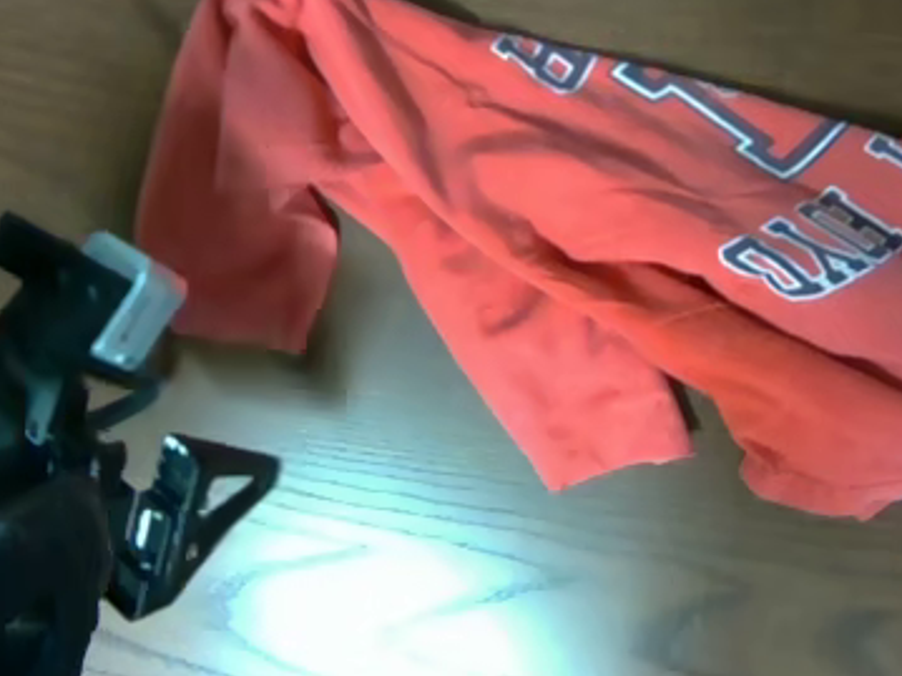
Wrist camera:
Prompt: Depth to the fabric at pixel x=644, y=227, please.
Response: About 380 millimetres.

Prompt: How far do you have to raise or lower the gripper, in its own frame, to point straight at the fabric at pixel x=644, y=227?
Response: 83 millimetres down.

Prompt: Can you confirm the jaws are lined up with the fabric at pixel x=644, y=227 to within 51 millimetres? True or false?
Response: False.

